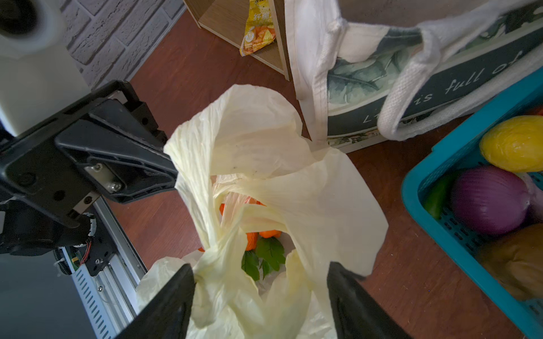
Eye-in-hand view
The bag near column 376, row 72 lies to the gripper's right.
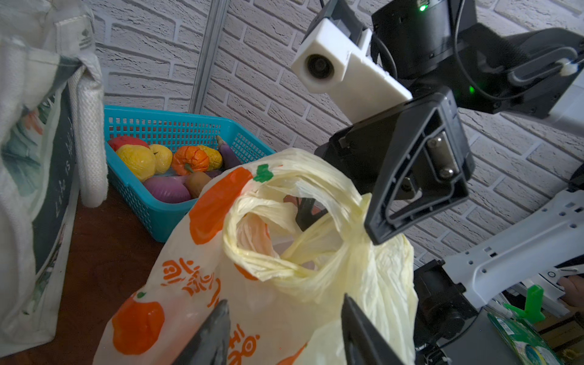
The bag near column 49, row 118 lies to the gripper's left.
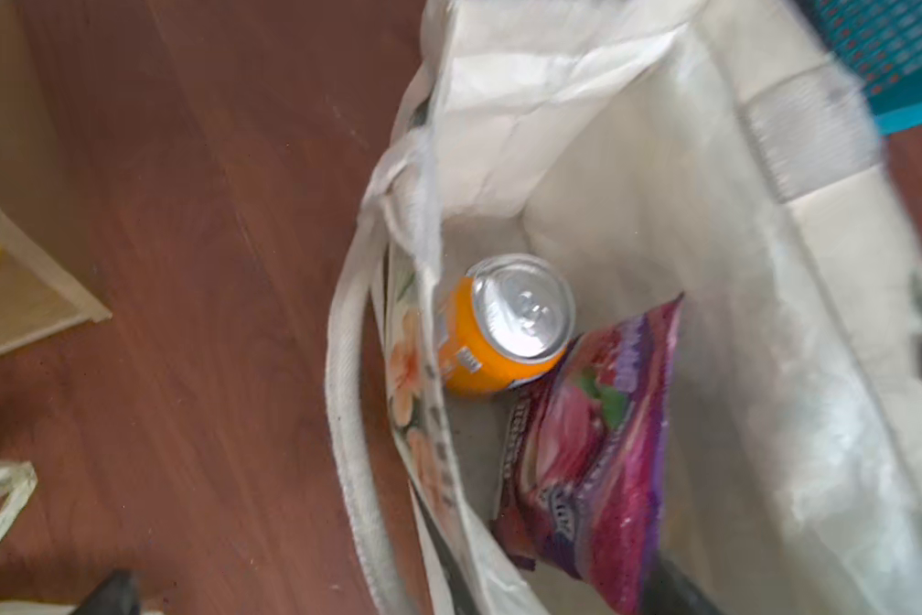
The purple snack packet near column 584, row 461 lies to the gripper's right.
